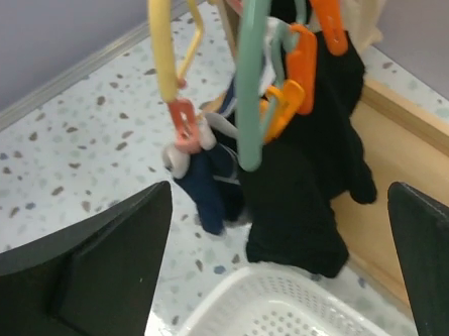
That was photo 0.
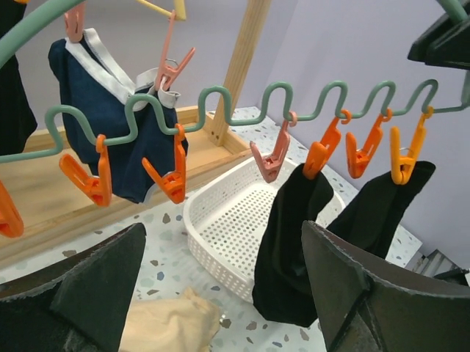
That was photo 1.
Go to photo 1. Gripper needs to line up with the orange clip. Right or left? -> Left
